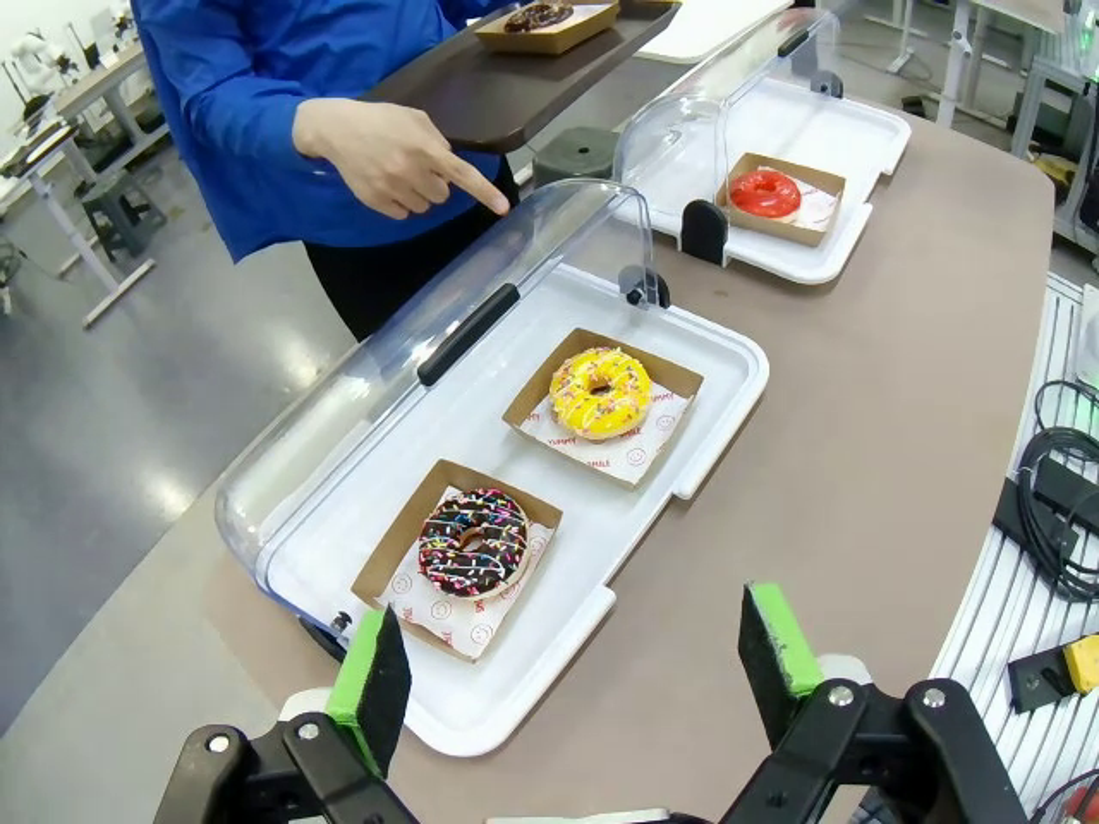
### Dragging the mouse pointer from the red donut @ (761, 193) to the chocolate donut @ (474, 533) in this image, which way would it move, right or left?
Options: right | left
left

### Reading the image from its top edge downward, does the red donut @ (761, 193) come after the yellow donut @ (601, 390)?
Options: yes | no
no

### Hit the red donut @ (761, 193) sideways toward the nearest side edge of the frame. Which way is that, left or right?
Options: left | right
right

